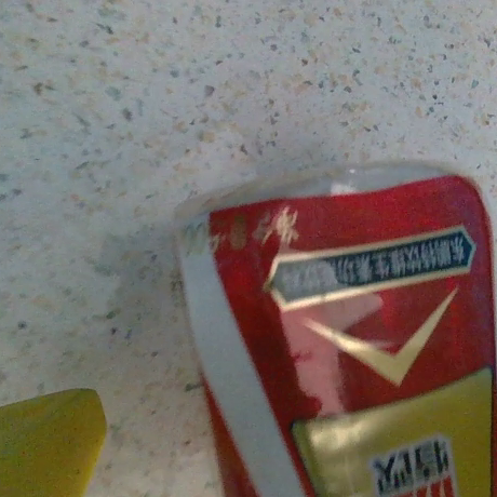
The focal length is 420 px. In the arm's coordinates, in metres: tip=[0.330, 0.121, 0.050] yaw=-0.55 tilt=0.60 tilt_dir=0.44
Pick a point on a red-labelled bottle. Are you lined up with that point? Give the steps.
Red-labelled bottle: pixel (347, 357)
Where the gripper would land if lowered straight down: (309, 413)
Gap right in the picture ≈ -0.002 m
Gap up in the picture ≈ 0.018 m
Picture right, in the arm's axes = (cos(yaw), sin(yaw)) = (cos(-0.55), sin(-0.55)) = (0.853, -0.523)
Picture up, in the arm's axes = (-sin(yaw), cos(yaw)) = (0.523, 0.853)
Move = gap right * picture right + gap up * picture up = -0.002 * (0.853, -0.523) + 0.018 * (0.523, 0.853) = (0.008, 0.016) m
Goal = tip + move = (0.330, 0.121) + (0.008, 0.016) = (0.338, 0.137) m
Length of the move = sqrt(0.008^2 + 0.016^2) = 0.018 m
Lined up (within 0.02 m)? 0.018 < 0.02, so yes
